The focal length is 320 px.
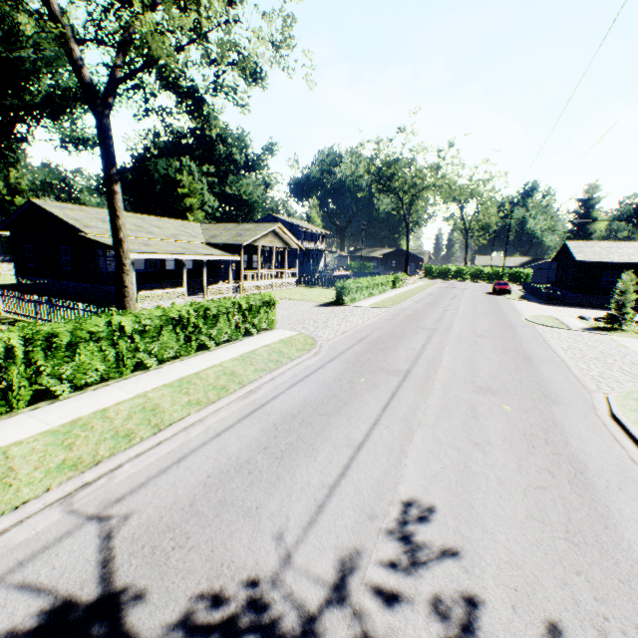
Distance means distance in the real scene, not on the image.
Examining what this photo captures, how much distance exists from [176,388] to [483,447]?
293 inches

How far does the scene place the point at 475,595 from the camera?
11.8 ft

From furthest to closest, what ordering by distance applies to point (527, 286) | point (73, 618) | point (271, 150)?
point (271, 150) → point (527, 286) → point (73, 618)

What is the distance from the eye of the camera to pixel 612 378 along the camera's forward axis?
10914mm

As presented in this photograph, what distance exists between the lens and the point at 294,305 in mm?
24000

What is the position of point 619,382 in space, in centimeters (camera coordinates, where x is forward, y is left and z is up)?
(1055, -994, -209)

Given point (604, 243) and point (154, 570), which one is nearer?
point (154, 570)

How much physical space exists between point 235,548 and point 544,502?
4767 millimetres

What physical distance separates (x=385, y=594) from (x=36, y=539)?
4.38 meters

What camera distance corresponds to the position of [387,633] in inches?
126

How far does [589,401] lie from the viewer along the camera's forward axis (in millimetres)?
9016

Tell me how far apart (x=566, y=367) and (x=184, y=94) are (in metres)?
19.1

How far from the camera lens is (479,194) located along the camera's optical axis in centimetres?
7169

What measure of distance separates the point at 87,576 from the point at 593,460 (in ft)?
27.9

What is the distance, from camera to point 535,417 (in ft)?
26.2

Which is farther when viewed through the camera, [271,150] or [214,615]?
[271,150]

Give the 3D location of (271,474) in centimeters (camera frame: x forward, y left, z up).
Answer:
(546, 81, -265)

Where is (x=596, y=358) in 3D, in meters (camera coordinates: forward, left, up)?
(13.22, -11.50, -1.63)

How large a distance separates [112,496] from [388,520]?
4.13 meters

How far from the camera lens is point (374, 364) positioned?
11.4 meters

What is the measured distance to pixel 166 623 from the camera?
320cm

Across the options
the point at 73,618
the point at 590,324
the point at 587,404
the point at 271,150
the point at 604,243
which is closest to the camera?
the point at 73,618

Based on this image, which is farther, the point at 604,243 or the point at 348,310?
the point at 604,243
